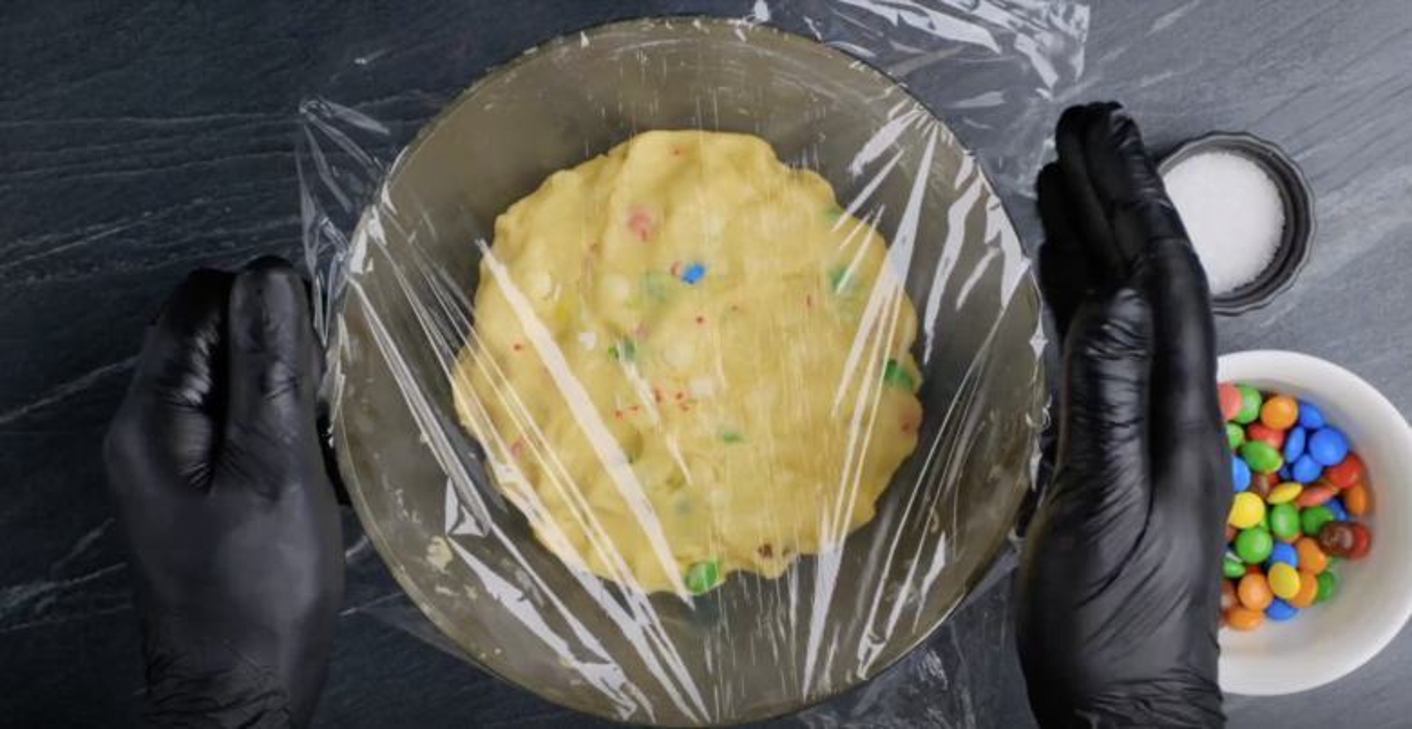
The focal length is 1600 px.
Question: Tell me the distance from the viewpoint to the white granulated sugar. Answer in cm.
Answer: 62.6

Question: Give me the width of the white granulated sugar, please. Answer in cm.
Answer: 5.2

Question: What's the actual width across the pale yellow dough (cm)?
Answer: 16.0

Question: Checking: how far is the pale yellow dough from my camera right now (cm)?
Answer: 54.3

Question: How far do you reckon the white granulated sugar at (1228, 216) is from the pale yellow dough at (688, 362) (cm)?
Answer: 23.3

